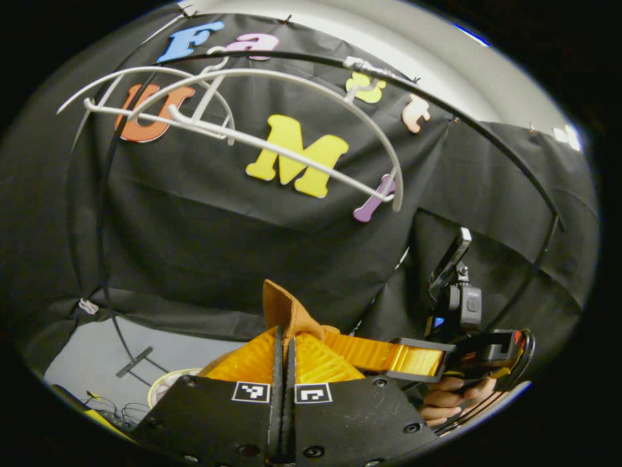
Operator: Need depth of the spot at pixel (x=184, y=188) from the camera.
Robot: 622mm
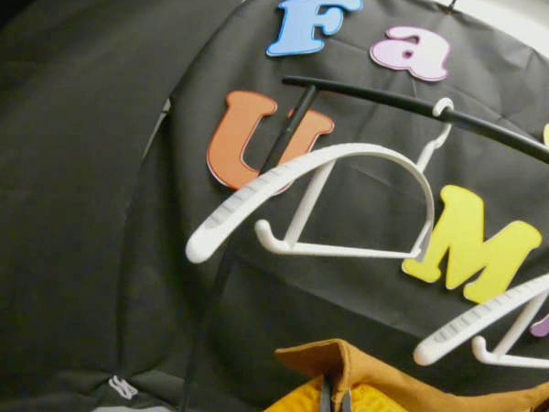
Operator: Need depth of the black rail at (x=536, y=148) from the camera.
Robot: 162mm
